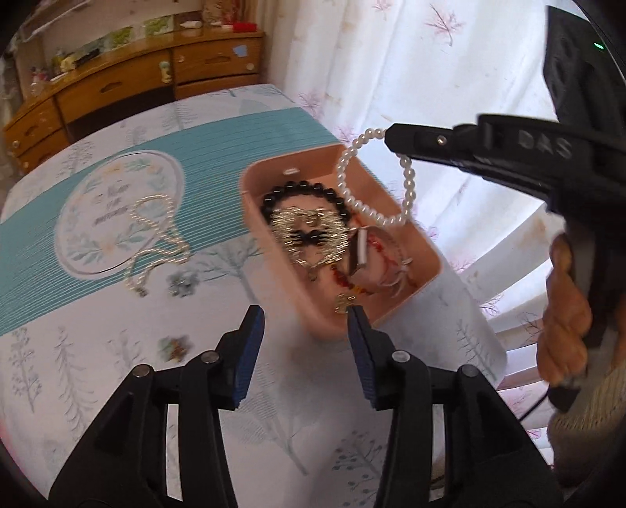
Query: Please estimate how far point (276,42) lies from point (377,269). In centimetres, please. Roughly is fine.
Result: Around 82 cm.
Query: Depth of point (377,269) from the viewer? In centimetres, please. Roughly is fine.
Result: I'd estimate 23 cm.
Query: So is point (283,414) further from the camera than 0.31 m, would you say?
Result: no
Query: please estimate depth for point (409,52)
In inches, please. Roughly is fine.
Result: Close to 10 in.
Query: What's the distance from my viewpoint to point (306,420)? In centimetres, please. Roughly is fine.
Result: It's roughly 15 cm from the lens.
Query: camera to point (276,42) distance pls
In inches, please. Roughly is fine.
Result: 23 in from the camera.
